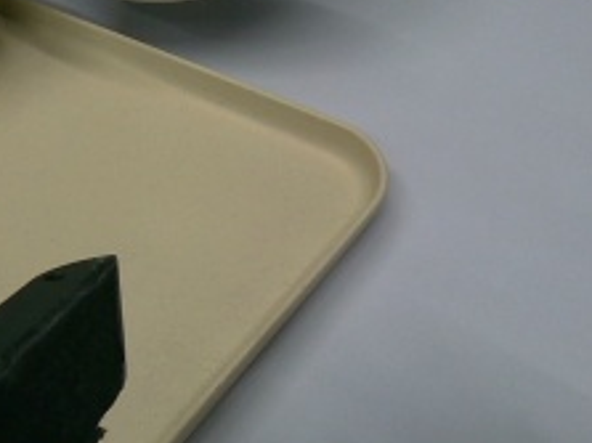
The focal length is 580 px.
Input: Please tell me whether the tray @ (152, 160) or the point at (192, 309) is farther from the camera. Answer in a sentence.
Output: The tray @ (152, 160) is deeper.
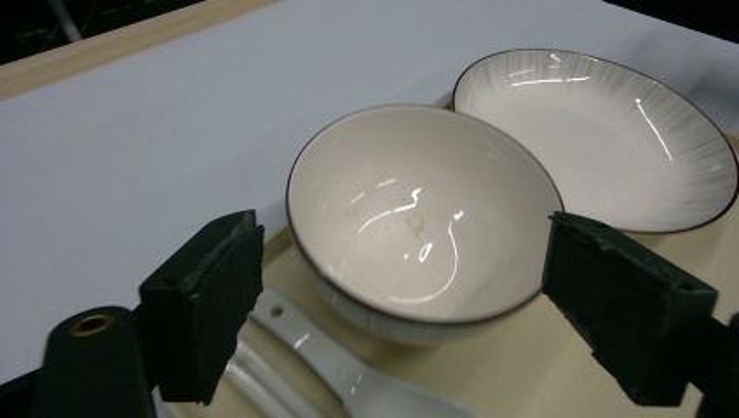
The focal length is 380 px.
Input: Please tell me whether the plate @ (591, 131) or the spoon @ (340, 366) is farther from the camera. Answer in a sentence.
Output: The plate is deeper.
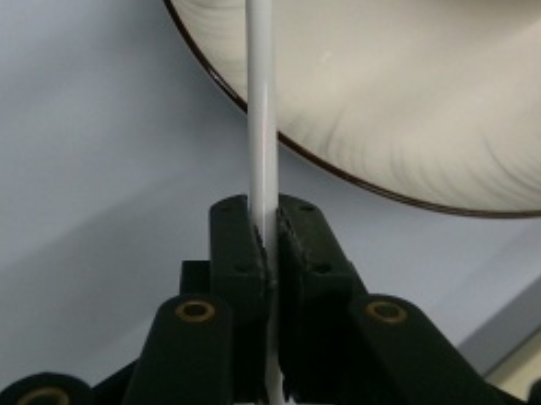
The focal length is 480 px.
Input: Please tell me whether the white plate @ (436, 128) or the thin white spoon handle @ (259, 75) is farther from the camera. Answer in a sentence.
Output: The white plate is deeper.
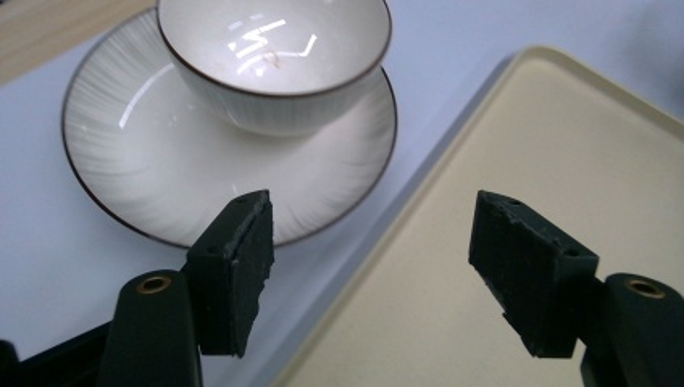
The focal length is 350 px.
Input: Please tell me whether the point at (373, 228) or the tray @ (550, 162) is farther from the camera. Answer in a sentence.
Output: The tray @ (550, 162) is deeper.
